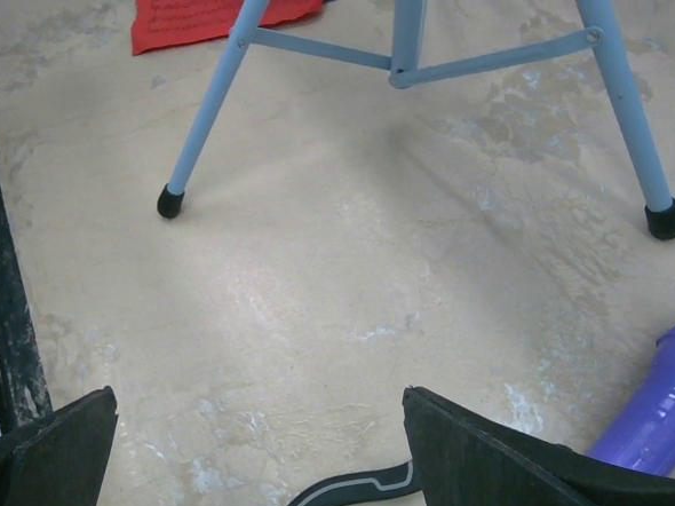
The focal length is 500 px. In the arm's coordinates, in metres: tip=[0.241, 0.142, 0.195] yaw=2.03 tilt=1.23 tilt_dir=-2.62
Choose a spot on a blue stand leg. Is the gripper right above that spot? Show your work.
Blue stand leg: at (666, 220)
Going straight down, the gripper lands at: (311, 479)
Gap right in the image ≈ 0.245 m
Gap up in the image ≈ 0.150 m
Image right, in the arm's axes = (cos(yaw), sin(yaw)) = (cos(2.03), sin(2.03)) = (-0.443, 0.896)
Image up, in the arm's axes = (-sin(yaw), cos(yaw)) = (-0.896, -0.443)
Move = gap right × image right + gap up × image up = 0.245 × (-0.443, 0.896) + 0.150 × (-0.896, -0.443) = (-0.243, 0.153) m
Goal = tip + move = (0.241, 0.142) + (-0.243, 0.153) = (-0.002, 0.295) m
Length of the move = √((-0.243)² + 0.153²) = 0.287 m
Lined up (within 0.02 m)? 0.287 ≥ 0.02, so no
